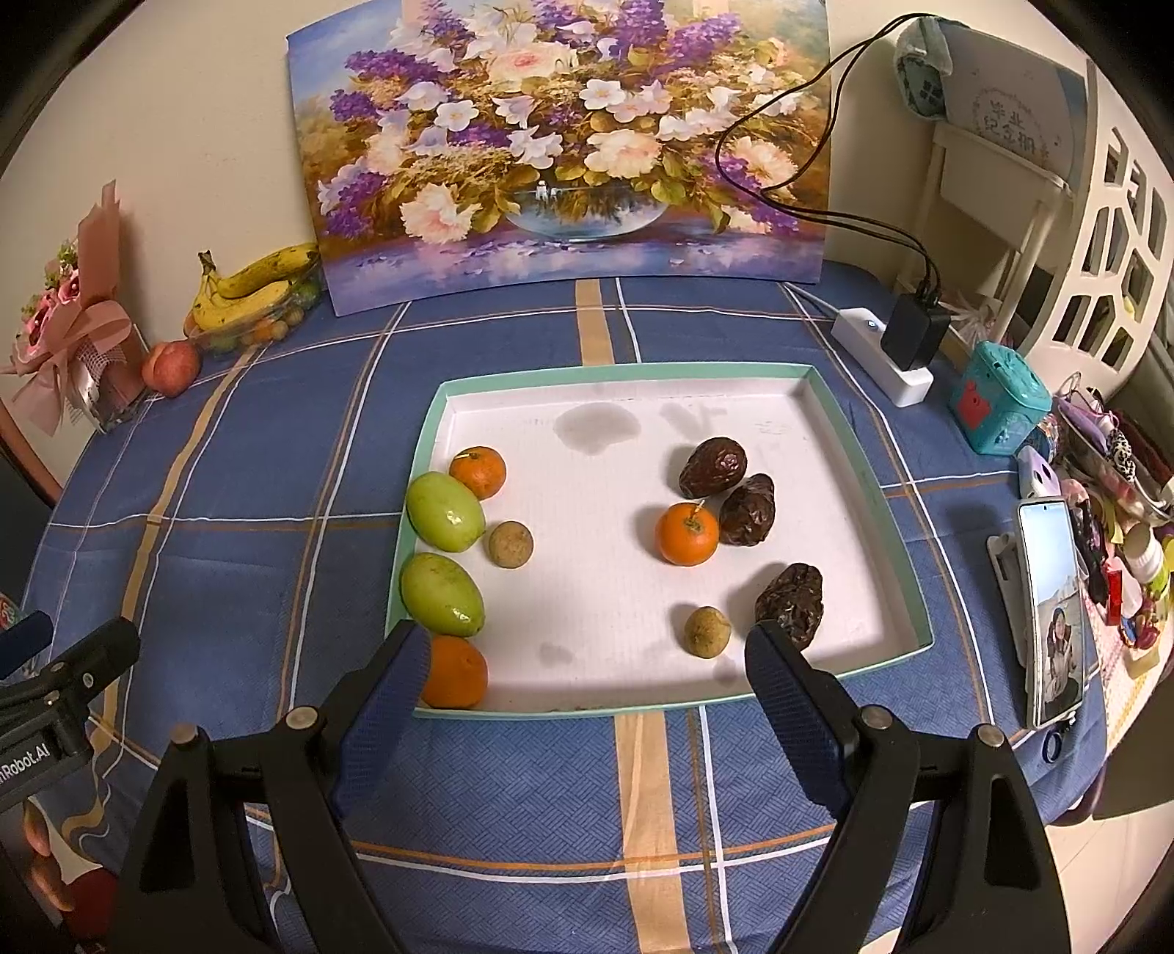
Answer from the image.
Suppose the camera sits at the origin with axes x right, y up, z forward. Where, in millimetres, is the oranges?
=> (-63, 18, 265)
